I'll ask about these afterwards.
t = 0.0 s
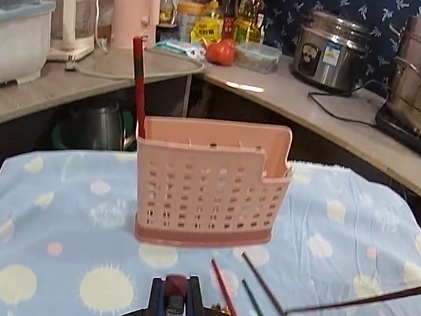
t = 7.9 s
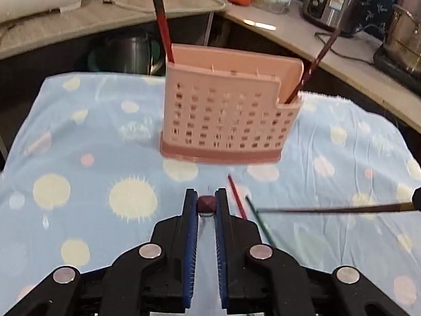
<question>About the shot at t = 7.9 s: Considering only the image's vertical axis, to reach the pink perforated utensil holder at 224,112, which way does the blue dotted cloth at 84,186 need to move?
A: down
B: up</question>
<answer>B: up</answer>
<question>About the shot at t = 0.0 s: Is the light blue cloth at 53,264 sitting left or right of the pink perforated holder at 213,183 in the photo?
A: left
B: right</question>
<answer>A: left</answer>
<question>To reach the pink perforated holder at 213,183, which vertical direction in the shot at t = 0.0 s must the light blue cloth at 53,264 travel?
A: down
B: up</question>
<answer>B: up</answer>
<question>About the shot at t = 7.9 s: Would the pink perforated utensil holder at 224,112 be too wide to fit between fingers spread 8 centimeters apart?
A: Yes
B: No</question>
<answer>A: Yes</answer>
